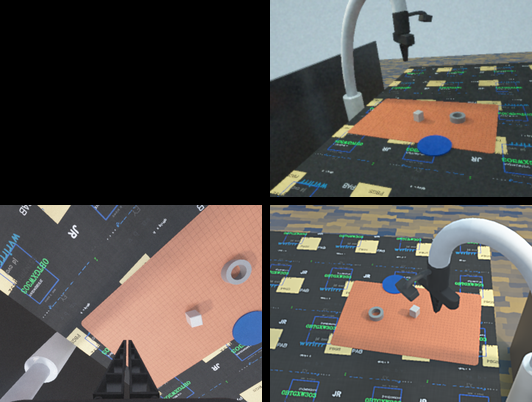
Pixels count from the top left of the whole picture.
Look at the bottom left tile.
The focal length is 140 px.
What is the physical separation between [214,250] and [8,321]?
728 mm

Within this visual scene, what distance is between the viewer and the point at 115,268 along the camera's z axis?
1.012 feet

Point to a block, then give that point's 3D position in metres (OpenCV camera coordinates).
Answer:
(194,318), at (0.140, 0.033, 0.305)

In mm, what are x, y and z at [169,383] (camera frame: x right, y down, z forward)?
(115, 241, 411)

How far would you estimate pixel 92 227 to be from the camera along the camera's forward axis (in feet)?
0.93

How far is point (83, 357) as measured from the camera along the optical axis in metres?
0.68

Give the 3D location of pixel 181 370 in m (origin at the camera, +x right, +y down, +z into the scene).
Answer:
(0.146, 0.195, 0.393)

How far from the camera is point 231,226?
276 mm

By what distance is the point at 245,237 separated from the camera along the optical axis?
283 mm

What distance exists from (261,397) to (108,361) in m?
0.49

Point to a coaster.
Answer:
(252,328)

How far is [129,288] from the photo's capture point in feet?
1.05

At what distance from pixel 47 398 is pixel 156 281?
50.9 cm

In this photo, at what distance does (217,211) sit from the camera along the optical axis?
0.883 feet

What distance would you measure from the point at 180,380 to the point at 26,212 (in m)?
0.56

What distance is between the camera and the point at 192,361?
1.252 ft
